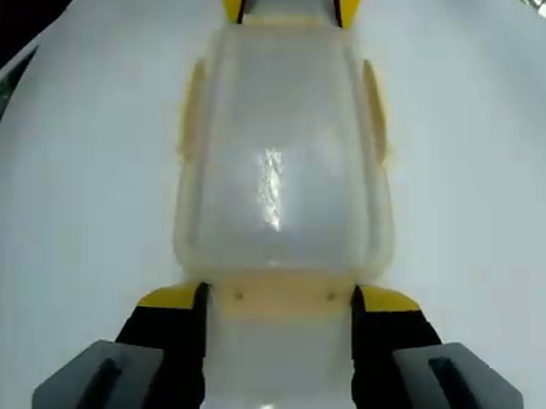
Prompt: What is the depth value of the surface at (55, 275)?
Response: Looks like 129 mm.

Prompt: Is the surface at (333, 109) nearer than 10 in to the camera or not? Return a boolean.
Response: true

